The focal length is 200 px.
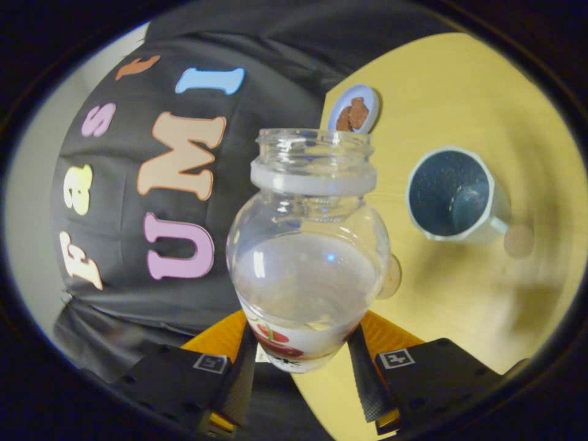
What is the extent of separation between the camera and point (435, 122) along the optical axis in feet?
0.651

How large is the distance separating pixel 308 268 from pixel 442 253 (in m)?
0.202

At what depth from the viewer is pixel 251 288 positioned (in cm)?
7.2

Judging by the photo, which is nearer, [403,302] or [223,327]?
[223,327]

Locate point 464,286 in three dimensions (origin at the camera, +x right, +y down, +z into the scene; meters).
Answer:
(0.175, 0.077, 0.139)

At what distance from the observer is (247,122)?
0.660 m

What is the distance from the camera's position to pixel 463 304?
0.133 metres

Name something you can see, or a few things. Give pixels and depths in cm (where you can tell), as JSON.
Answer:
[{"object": "pale cup", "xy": [455, 196], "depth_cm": 16.4}, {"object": "pale wall", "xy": [29, 201]}, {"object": "clear plastic bottle", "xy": [308, 245]}, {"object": "yellow table", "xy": [458, 92]}, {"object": "round blue coaster", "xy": [344, 100], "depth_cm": 44.2}, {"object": "black cloth wall", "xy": [152, 201], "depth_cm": 63.1}]

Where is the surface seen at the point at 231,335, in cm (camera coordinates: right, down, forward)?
(-3.7, 7.5, 9.4)

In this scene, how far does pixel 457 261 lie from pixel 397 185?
6.56 inches

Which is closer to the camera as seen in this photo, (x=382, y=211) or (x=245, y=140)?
(x=382, y=211)

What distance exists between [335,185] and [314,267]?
3.2 cm

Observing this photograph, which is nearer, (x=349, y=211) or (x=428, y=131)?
(x=349, y=211)

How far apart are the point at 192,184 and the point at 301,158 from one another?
722 mm

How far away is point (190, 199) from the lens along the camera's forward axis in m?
0.671

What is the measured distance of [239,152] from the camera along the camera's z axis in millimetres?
680

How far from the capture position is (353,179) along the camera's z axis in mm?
62

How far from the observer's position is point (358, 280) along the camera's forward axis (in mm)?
68
